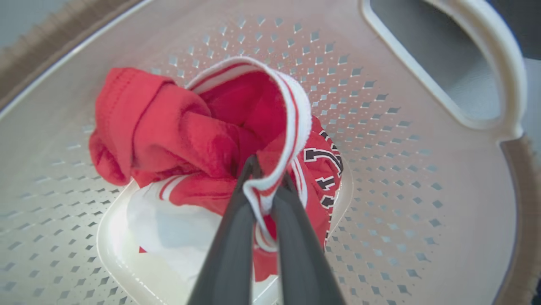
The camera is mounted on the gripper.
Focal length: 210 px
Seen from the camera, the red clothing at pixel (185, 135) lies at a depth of 0.10 metres.
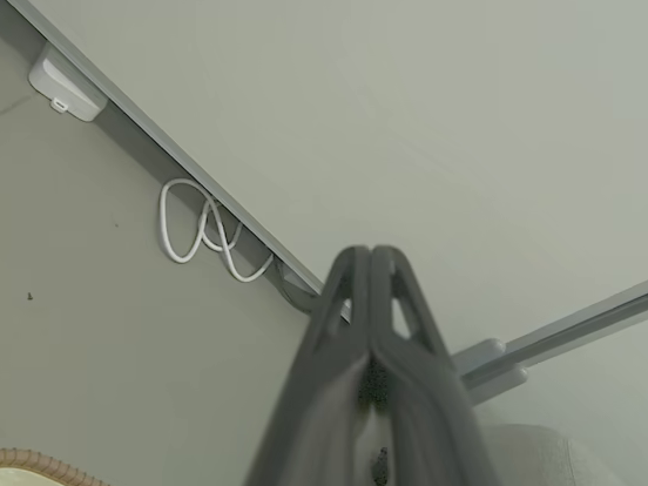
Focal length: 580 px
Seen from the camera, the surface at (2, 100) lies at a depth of 0.72 metres.
